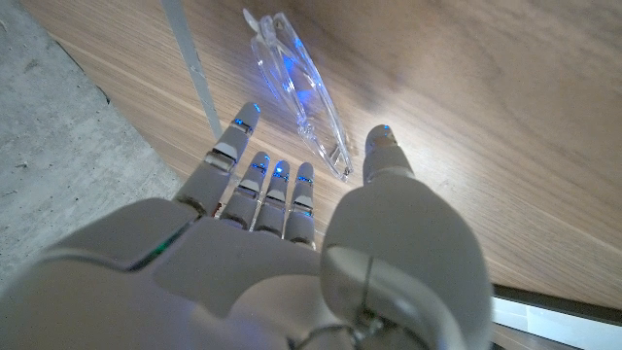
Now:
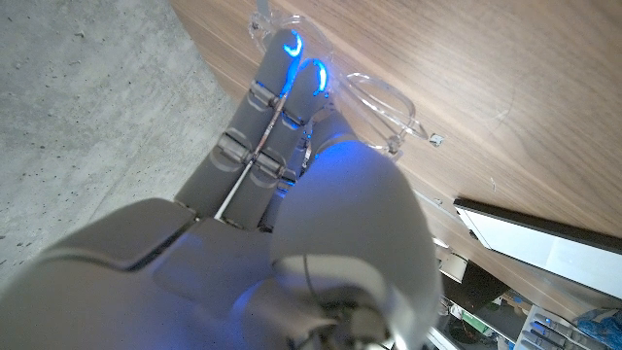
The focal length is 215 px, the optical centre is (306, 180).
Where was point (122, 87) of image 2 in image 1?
[67, 205]
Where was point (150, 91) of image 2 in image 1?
[101, 203]
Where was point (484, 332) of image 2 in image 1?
out of view
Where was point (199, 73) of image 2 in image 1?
[160, 174]
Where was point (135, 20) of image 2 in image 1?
[91, 142]
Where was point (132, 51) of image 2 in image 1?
[84, 169]
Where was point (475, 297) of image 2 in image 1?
out of view
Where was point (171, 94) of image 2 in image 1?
[126, 200]
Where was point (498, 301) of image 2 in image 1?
out of view
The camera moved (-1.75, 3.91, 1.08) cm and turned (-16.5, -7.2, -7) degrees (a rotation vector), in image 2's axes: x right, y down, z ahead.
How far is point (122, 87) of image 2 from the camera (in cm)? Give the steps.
Same point in image 1: (67, 205)
Lens distortion: small, but non-square pixels can throw off triangulation
Depth ≈ 40.9 cm
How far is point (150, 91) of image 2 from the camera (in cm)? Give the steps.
Same point in image 1: (101, 203)
Lens distortion: small, but non-square pixels can throw off triangulation
Depth ≈ 47.1 cm
